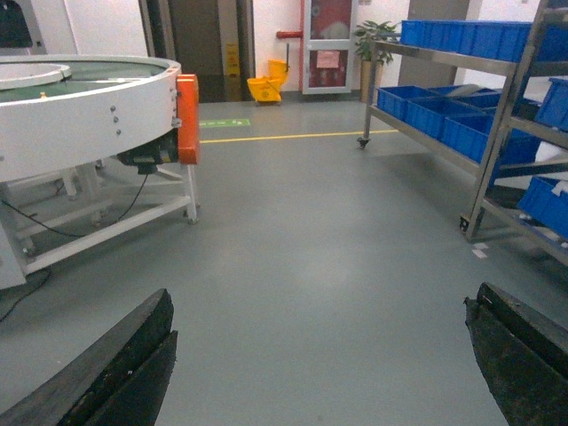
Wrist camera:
- Compare the depth of the surface at 517,379 and the surface at 526,121; which is closer to the camera?
- the surface at 517,379
- How much distance separates the camera from the surface at 472,158?
- 198 cm
- The surface at 77,245 or the surface at 548,409: which one is nearer the camera?
- the surface at 548,409
- How far into the scene is the surface at 508,408, counting from the camera?
- 8 cm
- Could you work out the distance between the surface at 77,245 and the surface at 472,158?
- 207 cm
- How far back from the lens is the surface at 128,326?
- 8 cm
